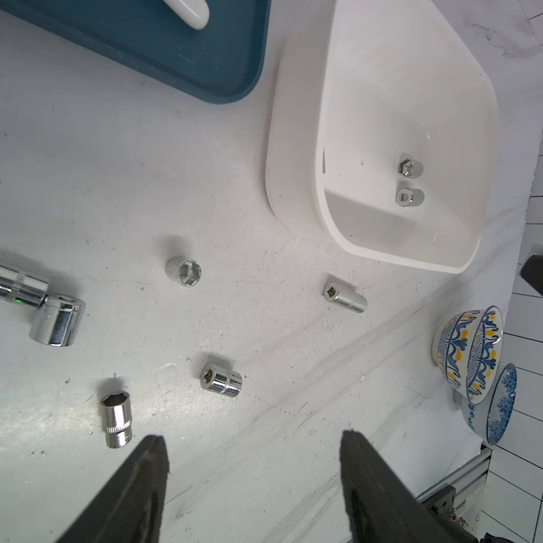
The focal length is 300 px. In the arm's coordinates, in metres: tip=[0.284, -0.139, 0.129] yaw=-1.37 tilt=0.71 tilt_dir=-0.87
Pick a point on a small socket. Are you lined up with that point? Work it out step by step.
Small socket: pixel (219, 379)
Spot straight below the gripper: (130, 337)
Offset right in the image ~ 0.053 m
Offset up in the image ~ -0.036 m
Image right, in the arm's axes = (cos(yaw), sin(yaw)) = (cos(-1.37), sin(-1.37)) = (0.199, -0.980)
Image up, in the arm's axes = (-sin(yaw), cos(yaw)) = (0.980, 0.199)
Move = offset right * image right + offset up * image up = 0.053 * (0.199, -0.980) + (-0.036) * (0.980, 0.199) = (-0.025, -0.059) m
Goal = tip + move = (0.284, -0.139) + (-0.025, -0.059) = (0.259, -0.198) m
Distance to move = sqrt((-0.025)**2 + (-0.059)**2) = 0.064 m
Lined up (within 0.02 m)? 0.064 >= 0.02, so no
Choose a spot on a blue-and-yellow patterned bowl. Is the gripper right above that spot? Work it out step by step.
Blue-and-yellow patterned bowl: pixel (467, 347)
Spot straight below the gripper: (130, 337)
Offset right in the image ~ 0.369 m
Offset up in the image ~ -0.077 m
Image right, in the arm's axes = (cos(yaw), sin(yaw)) = (cos(-1.37), sin(-1.37)) = (0.199, -0.980)
Image up, in the arm's axes = (-sin(yaw), cos(yaw)) = (0.980, 0.199)
Move = offset right * image right + offset up * image up = 0.369 * (0.199, -0.980) + (-0.077) * (0.980, 0.199) = (-0.002, -0.377) m
Goal = tip + move = (0.284, -0.139) + (-0.002, -0.377) = (0.282, -0.516) m
Distance to move = sqrt((-0.002)**2 + (-0.377)**2) = 0.377 m
Lined up (within 0.02 m)? 0.377 >= 0.02, so no
